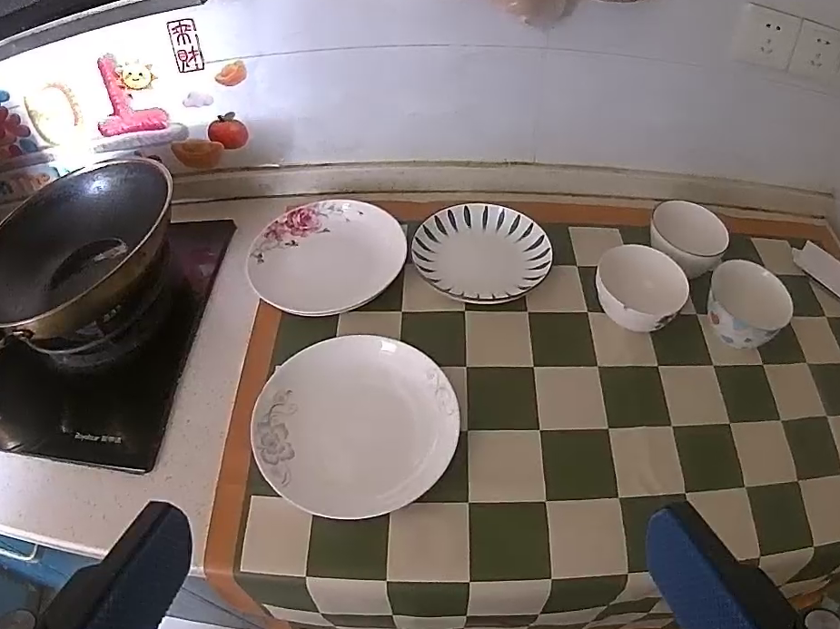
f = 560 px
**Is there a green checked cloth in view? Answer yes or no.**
Yes.

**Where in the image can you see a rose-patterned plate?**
(x=326, y=268)

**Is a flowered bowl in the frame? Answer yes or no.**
Yes.

